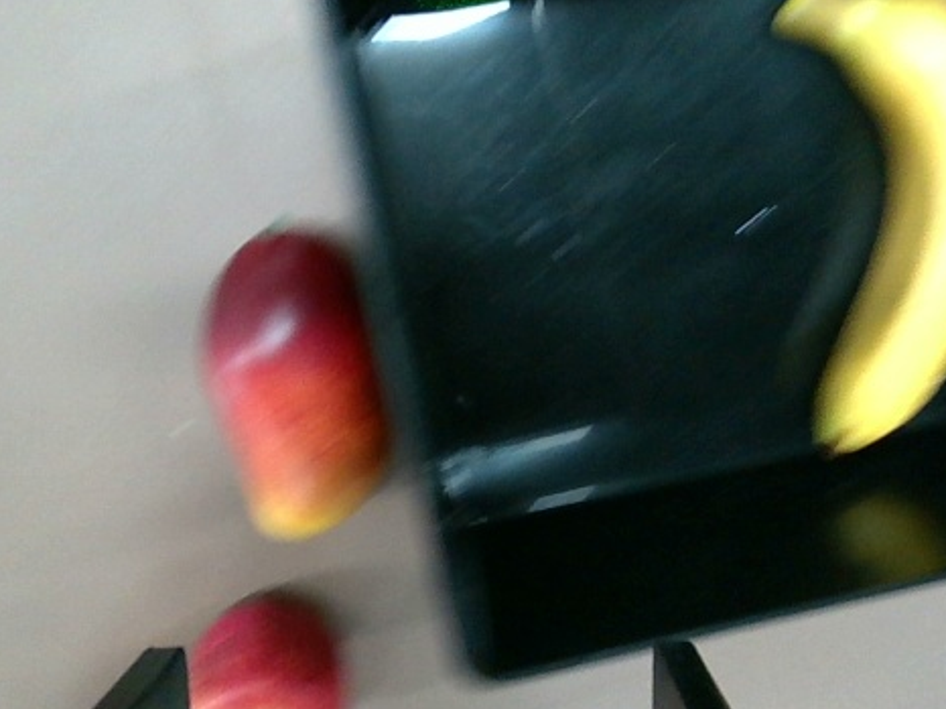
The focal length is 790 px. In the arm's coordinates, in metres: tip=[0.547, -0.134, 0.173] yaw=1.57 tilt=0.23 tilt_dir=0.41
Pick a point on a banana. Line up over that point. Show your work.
Banana: pixel (926, 51)
Going straight down, the gripper lands at: (415, 479)
Gap right in the picture ≈ 0.198 m
Gap up in the picture ≈ 0.130 m
Picture right, in the arm's axes = (cos(yaw), sin(yaw)) = (cos(1.57), sin(1.57)) = (0.001, 1.000)
Picture up, in the arm's axes = (-sin(yaw), cos(yaw)) = (-1.000, 0.001)
Move = gap right × picture right + gap up × picture up = 0.198 × (0.001, 1.000) + 0.130 × (-1.000, 0.001) = (-0.130, 0.198) m
Goal = tip + move = (0.547, -0.134) + (-0.130, 0.198) = (0.417, 0.064) m
Distance to move = √((-0.130)² + 0.198²) = 0.237 m
Lined up before the move (within 0.02 m)? 0.237 ≥ 0.02, so no
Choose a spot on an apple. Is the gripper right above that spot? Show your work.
Apple: pixel (268, 701)
Going straight down, the gripper lands at: (415, 479)
Gap right in the picture ≈ -0.059 m
Gap up in the picture ≈ -0.099 m
Picture right, in the arm's axes = (cos(yaw), sin(yaw)) = (cos(1.57), sin(1.57)) = (0.001, 1.000)
Picture up, in the arm's axes = (-sin(yaw), cos(yaw)) = (-1.000, 0.001)
Move = gap right × picture right + gap up × picture up = -0.059 × (0.001, 1.000) + (-0.099) × (-1.000, 0.001) = (0.099, -0.059) m
Goal = tip + move = (0.547, -0.134) + (0.099, -0.059) = (0.646, -0.193) m
Distance to move = √(0.099² + (-0.059)²) = 0.115 m
Lined up (within 0.02 m)? 0.115 ≥ 0.02, so no
